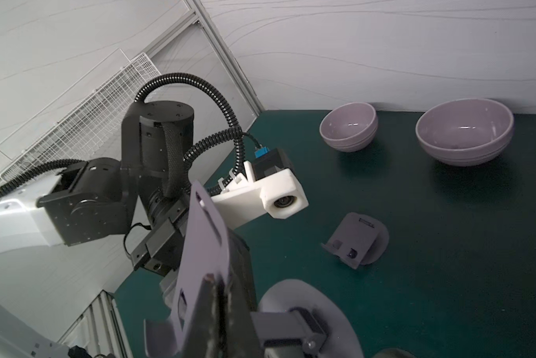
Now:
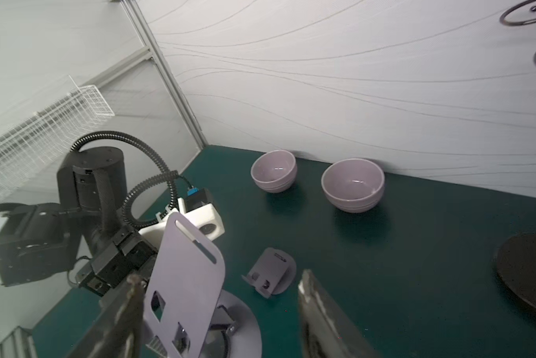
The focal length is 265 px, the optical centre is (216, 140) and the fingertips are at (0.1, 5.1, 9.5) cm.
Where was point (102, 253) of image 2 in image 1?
[158, 229]
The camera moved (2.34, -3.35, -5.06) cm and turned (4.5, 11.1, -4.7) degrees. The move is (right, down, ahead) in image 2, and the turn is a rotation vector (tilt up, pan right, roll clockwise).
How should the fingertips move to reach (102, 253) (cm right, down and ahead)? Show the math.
Match in image 1: (158, 229)
Lens distortion: small, but non-square pixels can throw off triangulation
Depth by eye ≈ 25.7 cm
Right of the camera ≈ -11.1 cm
Down from the camera ≈ 10.3 cm
From the fingertips = (right, down, depth) - fingertips = (-11.1, 10.3, 25.7) - (0.1, 5.1, 9.5) = (-11.2, 5.2, 16.2) cm
Would closing now pinch that exact spot? no
